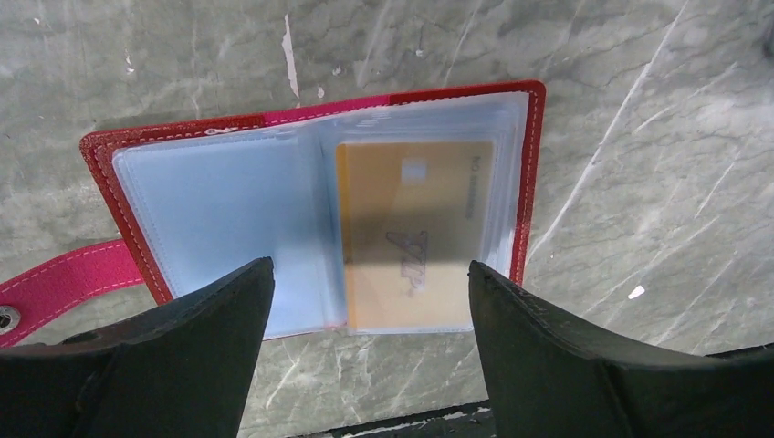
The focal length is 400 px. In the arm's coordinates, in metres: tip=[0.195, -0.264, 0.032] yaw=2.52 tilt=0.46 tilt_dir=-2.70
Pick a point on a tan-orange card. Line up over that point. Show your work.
Tan-orange card: pixel (412, 184)
Going straight down, the gripper lands at: (367, 260)
Gap right in the image ≈ 0.016 m
Gap up in the image ≈ 0.032 m
Image right, in the arm's axes = (cos(yaw), sin(yaw)) = (cos(2.52), sin(2.52)) = (-0.813, 0.582)
Image up, in the arm's axes = (-sin(yaw), cos(yaw)) = (-0.582, -0.813)
Move = gap right × image right + gap up × image up = 0.016 × (-0.813, 0.582) + 0.032 × (-0.582, -0.813) = (-0.032, -0.017) m
New position = tip + move = (0.195, -0.264) + (-0.032, -0.017) = (0.163, -0.281) m
Length of the move = √((-0.032)² + (-0.017)²) = 0.036 m
Already lined up (within 0.02 m)? 0.036 ≥ 0.02, so no
